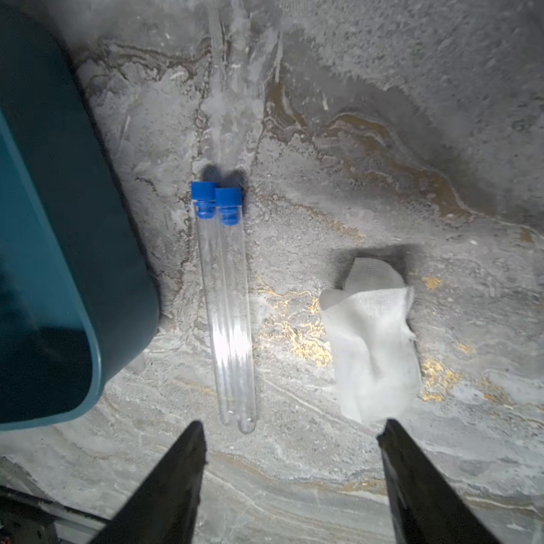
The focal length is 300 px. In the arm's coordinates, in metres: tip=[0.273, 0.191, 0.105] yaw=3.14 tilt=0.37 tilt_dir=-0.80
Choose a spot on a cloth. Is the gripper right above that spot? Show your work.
Cloth: at (373, 348)
Where the gripper would land: (332, 343)
Offset right in the image: about 0.021 m
Offset up in the image: about -0.002 m
Image right, in the arm's axes = (cos(yaw), sin(yaw)) = (cos(3.14), sin(3.14)) = (-1.000, 0.002)
Image up, in the arm's axes = (-sin(yaw), cos(yaw)) = (-0.002, -1.000)
Move = offset right * image right + offset up * image up = 0.021 * (-1.000, 0.002) + (-0.002) * (-0.002, -1.000) = (-0.021, 0.002) m
Target = tip + move = (0.273, 0.191) + (-0.021, 0.002) = (0.252, 0.193) m
Distance to move = sqrt((-0.021)^2 + 0.002^2) = 0.021 m
Lined up (within 0.02 m)? 0.021 >= 0.02, so no
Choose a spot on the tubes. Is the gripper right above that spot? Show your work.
Tubes: at (227, 306)
Where the gripper would land: (332, 343)
Offset right in the image: about -0.075 m
Offset up in the image: about 0.003 m
Image right, in the arm's axes = (cos(yaw), sin(yaw)) = (cos(3.14), sin(3.14)) = (-1.000, 0.002)
Image up, in the arm's axes = (-sin(yaw), cos(yaw)) = (-0.002, -1.000)
Move = offset right * image right + offset up * image up = -0.075 * (-1.000, 0.002) + 0.003 * (-0.002, -1.000) = (0.075, -0.003) m
Target = tip + move = (0.273, 0.191) + (0.075, -0.003) = (0.348, 0.188) m
Distance to move = sqrt(0.075^2 + (-0.003)^2) = 0.075 m
Lined up (within 0.02 m)? 0.075 >= 0.02, so no
